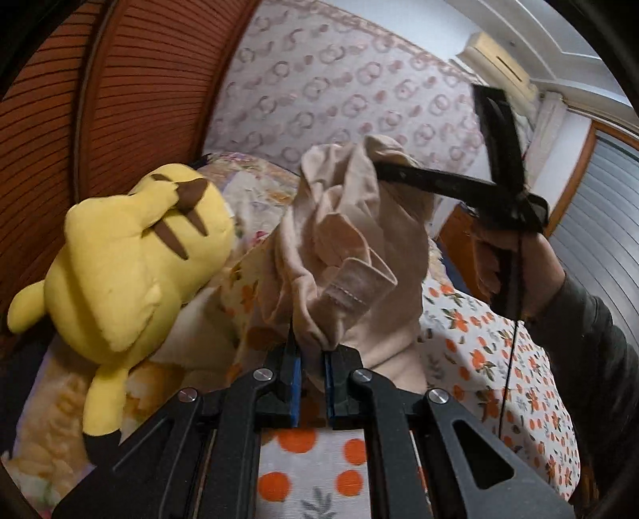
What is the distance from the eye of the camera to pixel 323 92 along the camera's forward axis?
4.887 ft

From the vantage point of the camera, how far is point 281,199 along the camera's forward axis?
3.280 ft

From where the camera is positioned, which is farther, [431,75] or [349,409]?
[431,75]

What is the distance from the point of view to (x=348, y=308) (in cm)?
9.6

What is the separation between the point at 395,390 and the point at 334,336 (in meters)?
0.03

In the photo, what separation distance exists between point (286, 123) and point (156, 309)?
1777mm

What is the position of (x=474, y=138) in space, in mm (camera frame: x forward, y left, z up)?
(1569, -1389, 1121)

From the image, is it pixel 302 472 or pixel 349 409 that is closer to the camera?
pixel 349 409

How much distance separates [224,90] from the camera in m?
1.44

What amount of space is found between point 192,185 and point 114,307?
22.9cm

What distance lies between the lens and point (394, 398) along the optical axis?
0.06 meters

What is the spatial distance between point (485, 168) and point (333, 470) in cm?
247.2

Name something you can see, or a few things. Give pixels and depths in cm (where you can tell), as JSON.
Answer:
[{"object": "orange-flower sheet", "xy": [499, 359], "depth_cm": 26.2}, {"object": "dark sleeve", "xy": [591, 339]}]

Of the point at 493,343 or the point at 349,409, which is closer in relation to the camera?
the point at 349,409

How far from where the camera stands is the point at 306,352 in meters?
0.10

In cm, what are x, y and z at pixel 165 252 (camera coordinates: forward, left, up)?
(30.8, 21.1, 2.2)

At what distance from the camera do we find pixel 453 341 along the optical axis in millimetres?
258

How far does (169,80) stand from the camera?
46.8 centimetres
